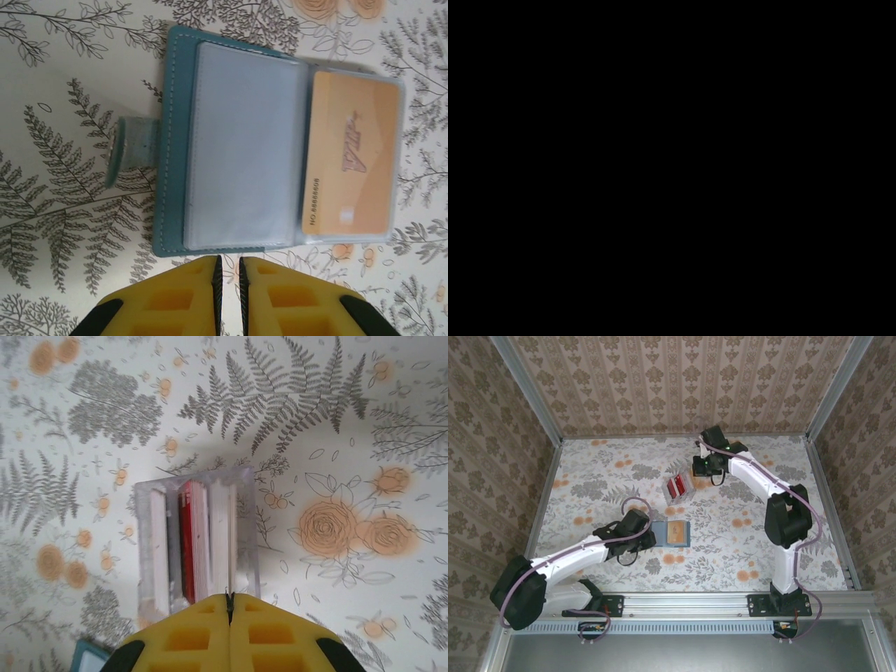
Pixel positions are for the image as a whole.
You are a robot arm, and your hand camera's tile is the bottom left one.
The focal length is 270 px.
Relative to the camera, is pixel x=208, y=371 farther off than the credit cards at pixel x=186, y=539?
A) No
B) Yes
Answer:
B)
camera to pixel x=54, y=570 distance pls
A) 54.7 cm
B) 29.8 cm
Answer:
B)
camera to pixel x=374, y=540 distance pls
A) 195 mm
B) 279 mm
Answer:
A)
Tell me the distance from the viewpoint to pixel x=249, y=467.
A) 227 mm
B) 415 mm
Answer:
A)
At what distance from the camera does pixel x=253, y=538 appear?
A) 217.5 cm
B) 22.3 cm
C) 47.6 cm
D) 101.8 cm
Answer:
B)
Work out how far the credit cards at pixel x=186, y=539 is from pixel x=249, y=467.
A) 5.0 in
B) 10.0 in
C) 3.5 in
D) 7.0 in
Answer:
C)
